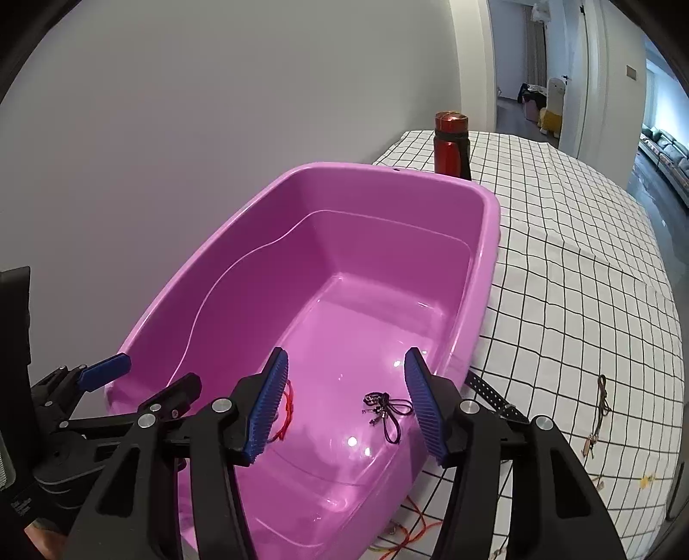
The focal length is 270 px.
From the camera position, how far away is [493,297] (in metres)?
0.35

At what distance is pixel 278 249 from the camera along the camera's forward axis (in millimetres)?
321

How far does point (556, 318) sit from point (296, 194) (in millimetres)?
409

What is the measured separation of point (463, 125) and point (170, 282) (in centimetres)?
50.7

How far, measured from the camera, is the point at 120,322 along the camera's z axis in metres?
0.26

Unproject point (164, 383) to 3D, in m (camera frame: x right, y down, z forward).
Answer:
(-0.189, 0.093, 0.217)

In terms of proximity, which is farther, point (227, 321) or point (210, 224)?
point (210, 224)

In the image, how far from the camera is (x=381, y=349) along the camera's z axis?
13.24 inches

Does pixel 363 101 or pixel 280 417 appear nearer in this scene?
pixel 280 417

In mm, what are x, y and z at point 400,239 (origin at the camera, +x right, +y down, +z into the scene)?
(67, -66, 312)

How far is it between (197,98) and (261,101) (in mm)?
117

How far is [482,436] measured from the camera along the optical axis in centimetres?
6.4

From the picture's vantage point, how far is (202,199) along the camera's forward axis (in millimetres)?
320

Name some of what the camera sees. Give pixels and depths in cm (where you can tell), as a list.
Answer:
- bottle [450, 144]: 40.2 cm
- counter [581, 280]
- wall [215, 108]: 27.4 cm
- tub [482, 267]: 15.7 cm

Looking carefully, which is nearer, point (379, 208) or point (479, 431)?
point (479, 431)

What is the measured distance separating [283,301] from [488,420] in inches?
12.40

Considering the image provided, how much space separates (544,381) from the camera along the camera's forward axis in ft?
0.84

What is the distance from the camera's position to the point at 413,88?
0.74 meters
